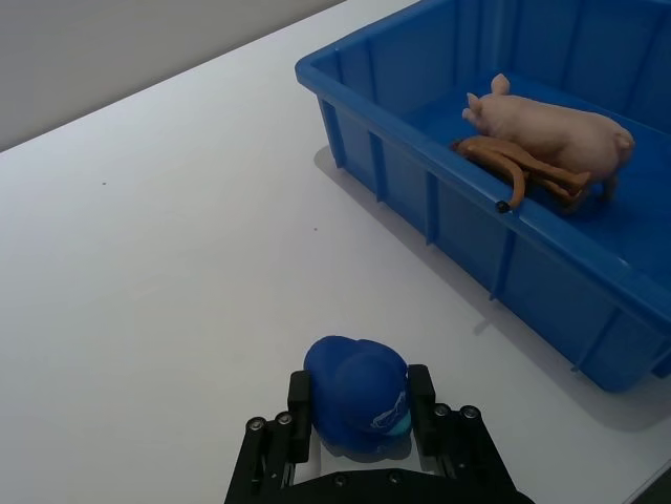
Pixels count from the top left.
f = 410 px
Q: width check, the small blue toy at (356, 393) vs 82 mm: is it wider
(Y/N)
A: N
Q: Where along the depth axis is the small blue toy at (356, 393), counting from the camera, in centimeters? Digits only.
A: 15.2
